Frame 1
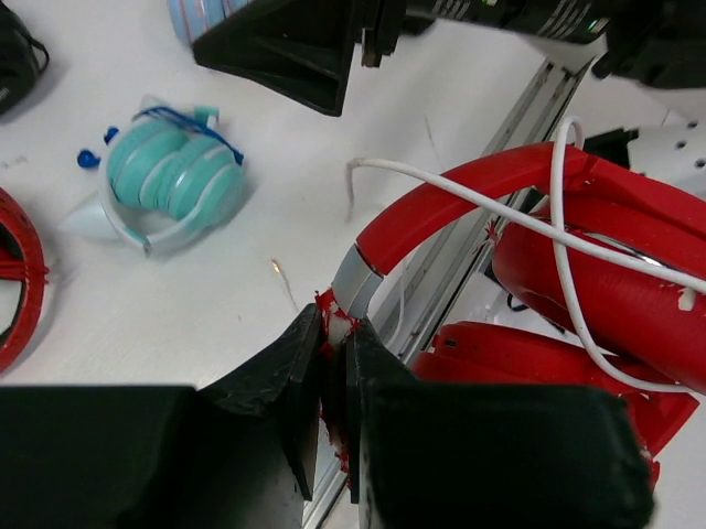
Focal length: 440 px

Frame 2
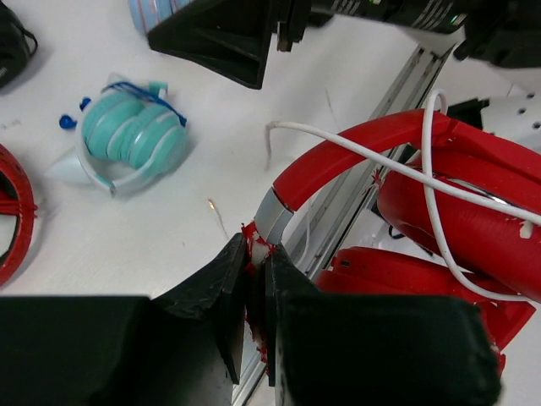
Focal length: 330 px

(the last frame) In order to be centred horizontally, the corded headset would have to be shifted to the right.
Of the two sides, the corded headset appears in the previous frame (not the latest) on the left.
